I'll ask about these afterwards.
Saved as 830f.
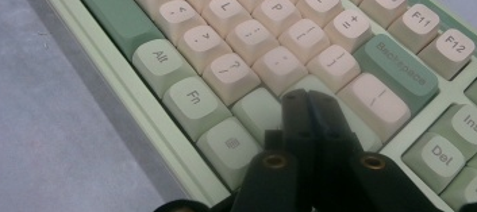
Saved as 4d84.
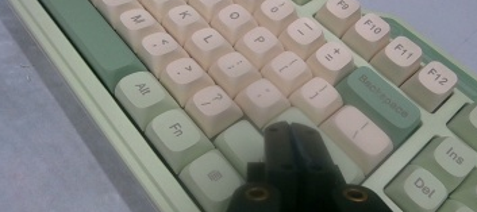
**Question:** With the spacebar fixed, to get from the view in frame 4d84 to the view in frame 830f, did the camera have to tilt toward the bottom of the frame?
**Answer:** yes

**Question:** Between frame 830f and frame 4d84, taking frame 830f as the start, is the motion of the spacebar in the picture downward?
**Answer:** yes

